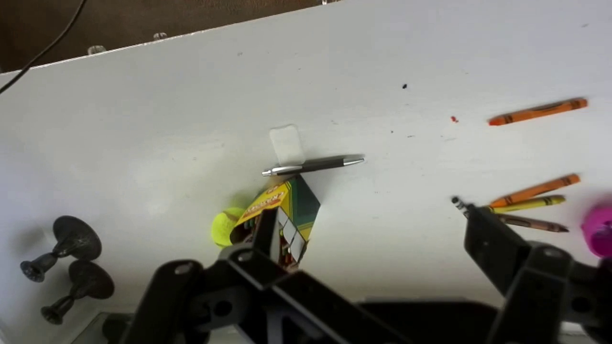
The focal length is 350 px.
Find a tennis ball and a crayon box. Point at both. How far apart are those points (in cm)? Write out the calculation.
Tennis ball: at (226, 219), depth ≈ 46.7 cm
Crayon box: at (288, 197), depth ≈ 40.0 cm
Difference across the image ≈ 9.2 cm
Depth difference = 46.7 - 40.0 = 6.7 cm
Total distance = sqrt(difference across the image^2 + depth difference^2) = sqrt(9.2^2 + 6.7^2) = 11.4 cm
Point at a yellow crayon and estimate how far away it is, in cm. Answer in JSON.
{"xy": [553, 199], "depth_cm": 39.8}
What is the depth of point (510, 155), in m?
0.390
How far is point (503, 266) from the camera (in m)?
0.131
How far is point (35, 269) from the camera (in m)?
0.538
